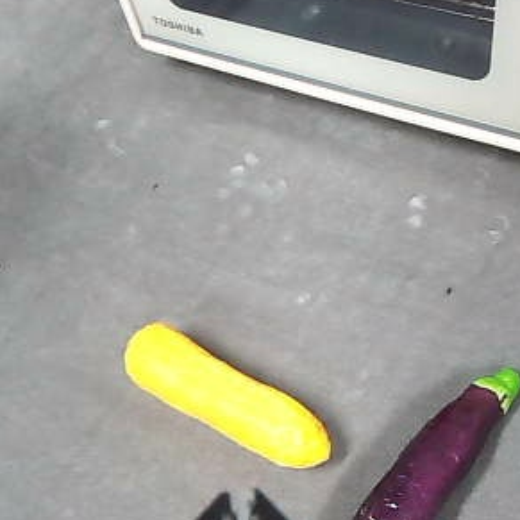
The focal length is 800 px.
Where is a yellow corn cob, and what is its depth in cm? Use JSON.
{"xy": [224, 395], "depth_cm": 42.9}
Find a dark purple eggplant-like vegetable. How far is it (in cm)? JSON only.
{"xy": [427, 490], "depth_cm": 38.7}
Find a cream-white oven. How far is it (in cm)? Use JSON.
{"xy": [442, 29], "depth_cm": 43.5}
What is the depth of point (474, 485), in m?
0.42
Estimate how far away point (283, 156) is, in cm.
54.3
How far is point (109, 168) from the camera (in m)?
0.57
